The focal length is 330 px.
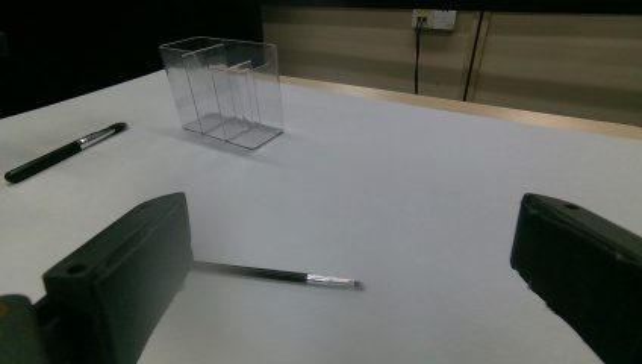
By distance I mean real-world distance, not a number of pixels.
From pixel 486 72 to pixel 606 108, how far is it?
1.465 feet

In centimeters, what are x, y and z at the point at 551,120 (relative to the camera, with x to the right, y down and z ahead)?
(30.8, -8.1, 43.4)

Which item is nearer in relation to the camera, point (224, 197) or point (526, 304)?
point (526, 304)

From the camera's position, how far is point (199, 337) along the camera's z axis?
7.24 inches

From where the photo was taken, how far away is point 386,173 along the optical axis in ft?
1.034

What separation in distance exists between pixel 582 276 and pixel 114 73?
3.606ft

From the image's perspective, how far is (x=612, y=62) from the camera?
3.805ft

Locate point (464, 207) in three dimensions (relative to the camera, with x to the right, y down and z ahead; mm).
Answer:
(118, 21, 269)

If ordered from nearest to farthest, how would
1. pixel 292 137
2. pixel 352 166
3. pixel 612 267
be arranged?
pixel 612 267 → pixel 352 166 → pixel 292 137

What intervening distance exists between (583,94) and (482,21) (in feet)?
1.558

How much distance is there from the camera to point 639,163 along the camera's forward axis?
309 millimetres

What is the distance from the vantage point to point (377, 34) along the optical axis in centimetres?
148.1

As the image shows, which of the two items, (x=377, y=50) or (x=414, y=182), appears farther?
(x=377, y=50)

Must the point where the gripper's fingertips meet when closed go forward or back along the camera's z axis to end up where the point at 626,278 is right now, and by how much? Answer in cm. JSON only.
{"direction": "back", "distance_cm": 5.3}

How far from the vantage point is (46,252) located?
0.244m

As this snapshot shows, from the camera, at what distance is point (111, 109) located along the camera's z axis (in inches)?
19.23

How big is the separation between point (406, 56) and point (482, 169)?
1.303 metres

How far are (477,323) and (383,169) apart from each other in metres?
0.168

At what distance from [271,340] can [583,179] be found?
29.9 cm

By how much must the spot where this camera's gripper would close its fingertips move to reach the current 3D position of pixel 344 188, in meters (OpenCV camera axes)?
(0.013, 0.000, 0.185)

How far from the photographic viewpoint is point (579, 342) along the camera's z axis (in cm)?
17.2

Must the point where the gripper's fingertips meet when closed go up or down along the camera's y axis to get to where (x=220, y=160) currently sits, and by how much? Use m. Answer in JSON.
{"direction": "up", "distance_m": 0.029}

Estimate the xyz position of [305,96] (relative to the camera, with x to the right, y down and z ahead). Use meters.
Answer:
(-0.023, -0.128, 0.498)

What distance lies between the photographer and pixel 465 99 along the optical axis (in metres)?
1.461

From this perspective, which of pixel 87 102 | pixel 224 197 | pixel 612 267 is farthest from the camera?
pixel 87 102

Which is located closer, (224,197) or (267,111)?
(224,197)

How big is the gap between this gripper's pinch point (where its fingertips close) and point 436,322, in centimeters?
11.8
